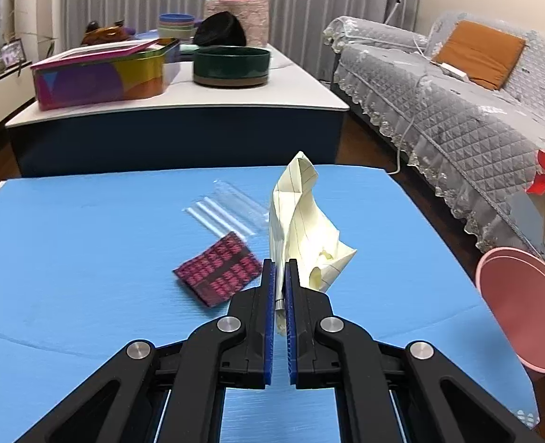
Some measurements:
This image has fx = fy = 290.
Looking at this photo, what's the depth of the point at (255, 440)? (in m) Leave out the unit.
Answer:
0.167
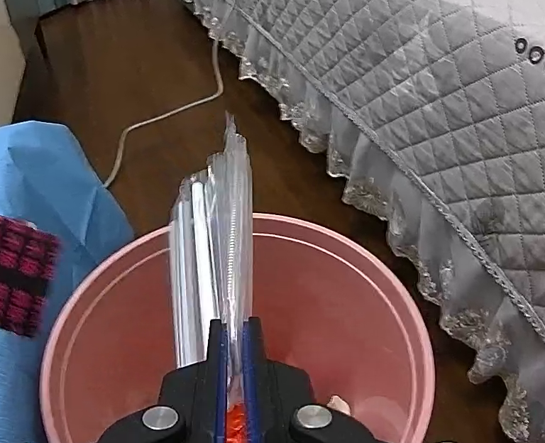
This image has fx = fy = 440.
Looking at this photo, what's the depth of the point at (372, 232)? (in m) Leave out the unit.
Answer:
0.716
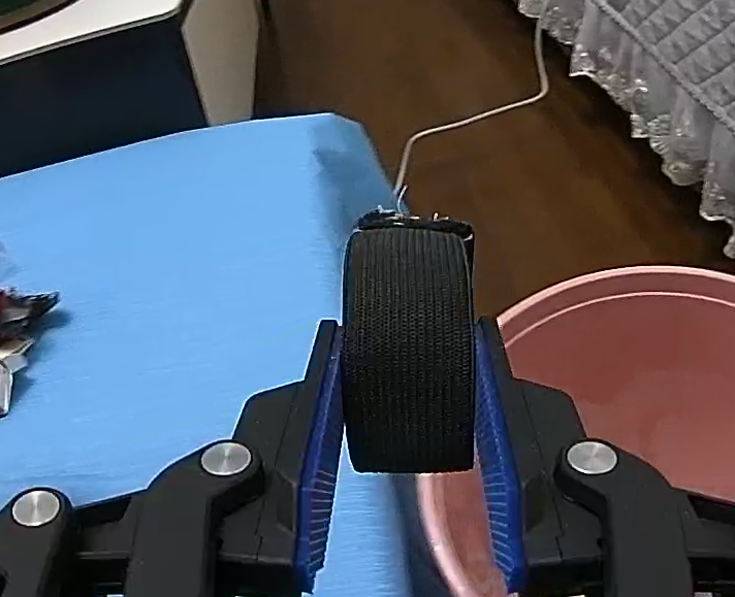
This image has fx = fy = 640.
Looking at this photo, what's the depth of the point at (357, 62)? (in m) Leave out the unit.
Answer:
1.265
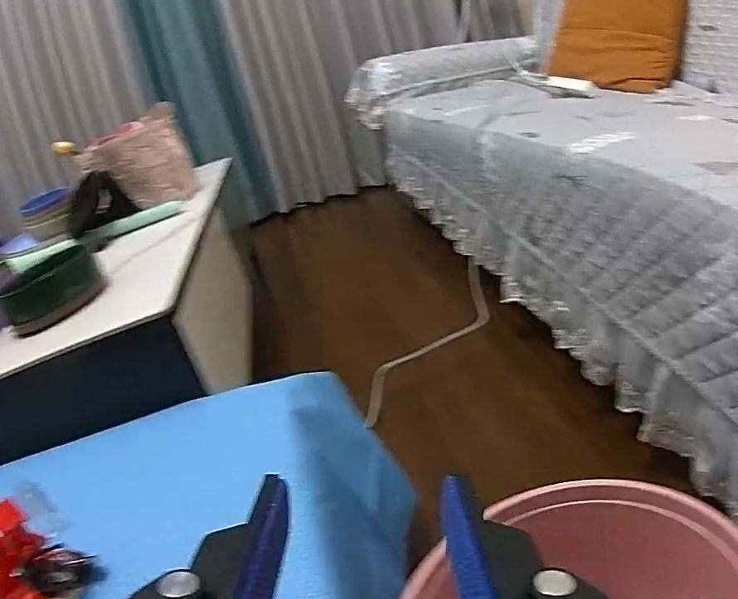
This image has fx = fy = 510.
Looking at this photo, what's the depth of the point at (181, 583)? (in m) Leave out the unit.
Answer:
0.070
